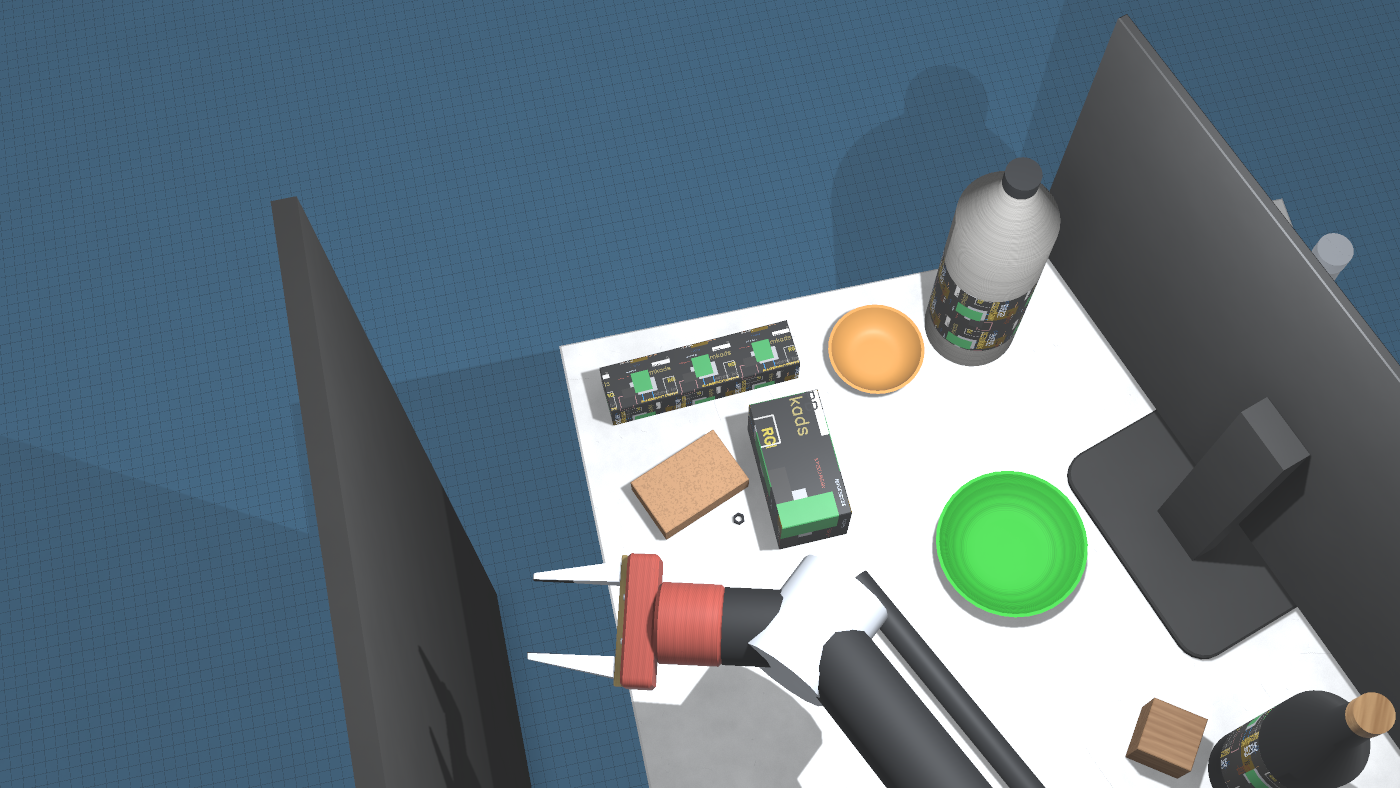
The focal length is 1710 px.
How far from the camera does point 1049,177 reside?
2719mm

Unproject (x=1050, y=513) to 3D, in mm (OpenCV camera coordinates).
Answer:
(324, 110, 1581)

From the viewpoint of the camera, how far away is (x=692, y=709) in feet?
5.029

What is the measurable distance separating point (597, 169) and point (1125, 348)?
53.24 inches

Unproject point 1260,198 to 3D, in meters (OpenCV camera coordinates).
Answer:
(0.394, -0.138, 1.204)

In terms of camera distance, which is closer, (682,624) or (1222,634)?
(682,624)

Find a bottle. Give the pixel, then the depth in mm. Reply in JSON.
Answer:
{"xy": [1302, 743], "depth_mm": 1306}

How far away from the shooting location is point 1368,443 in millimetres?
1233

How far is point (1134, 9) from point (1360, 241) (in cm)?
52.8

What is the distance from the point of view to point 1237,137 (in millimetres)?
2741

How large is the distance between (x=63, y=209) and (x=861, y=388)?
1628 mm

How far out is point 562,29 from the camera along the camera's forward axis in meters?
2.822

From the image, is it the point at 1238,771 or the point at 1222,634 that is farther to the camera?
the point at 1222,634

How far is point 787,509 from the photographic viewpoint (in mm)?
1523

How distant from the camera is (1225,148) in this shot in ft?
3.996

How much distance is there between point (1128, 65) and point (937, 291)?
1.125 ft

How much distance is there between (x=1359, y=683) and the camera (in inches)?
56.68

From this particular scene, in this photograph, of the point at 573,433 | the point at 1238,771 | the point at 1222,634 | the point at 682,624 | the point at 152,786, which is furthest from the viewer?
the point at 573,433
